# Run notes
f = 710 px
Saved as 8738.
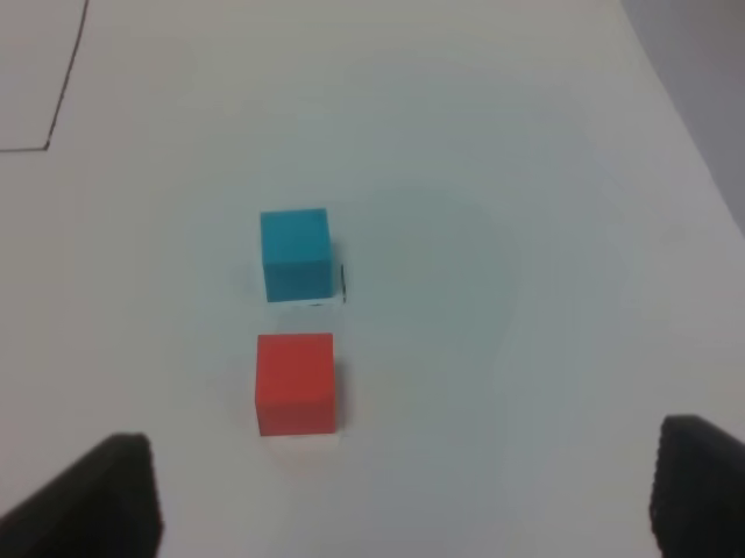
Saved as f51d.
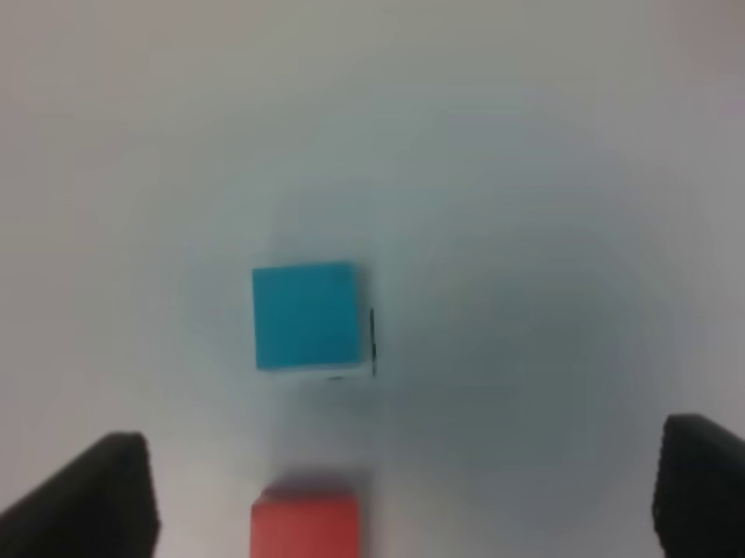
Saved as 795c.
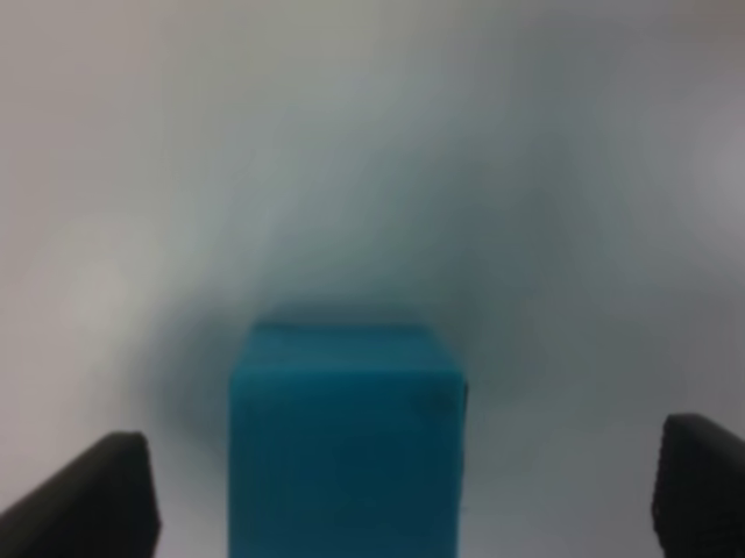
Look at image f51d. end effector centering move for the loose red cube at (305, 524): 0.02m left; 0.11m down
